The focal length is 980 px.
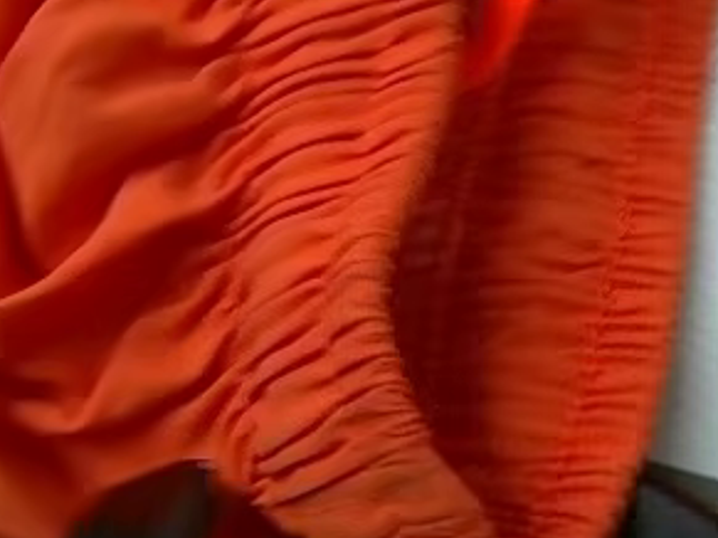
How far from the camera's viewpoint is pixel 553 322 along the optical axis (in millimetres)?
96

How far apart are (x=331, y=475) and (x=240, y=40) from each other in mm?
47

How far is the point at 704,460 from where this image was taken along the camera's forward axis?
3.74 inches

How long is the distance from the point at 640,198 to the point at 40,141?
0.06 metres

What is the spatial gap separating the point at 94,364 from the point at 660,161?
0.06 meters

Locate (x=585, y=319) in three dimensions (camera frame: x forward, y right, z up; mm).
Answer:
(96, 22, -5)

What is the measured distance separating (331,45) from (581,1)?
2.5 centimetres

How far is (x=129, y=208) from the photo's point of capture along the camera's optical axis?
4.06 inches

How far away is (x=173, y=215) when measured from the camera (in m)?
0.10

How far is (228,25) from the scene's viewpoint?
104mm

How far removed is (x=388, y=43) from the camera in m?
0.10

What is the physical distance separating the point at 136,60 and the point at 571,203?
0.156 ft

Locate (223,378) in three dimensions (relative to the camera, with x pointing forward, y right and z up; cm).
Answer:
(9.6, -1.4, -1.1)

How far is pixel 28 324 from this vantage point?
0.342 ft

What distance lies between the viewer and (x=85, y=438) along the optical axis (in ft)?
0.34

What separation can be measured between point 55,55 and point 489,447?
0.06 metres

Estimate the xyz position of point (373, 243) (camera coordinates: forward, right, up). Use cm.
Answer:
(8.9, 0.1, 0.2)

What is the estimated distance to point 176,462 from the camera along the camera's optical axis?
0.09 meters
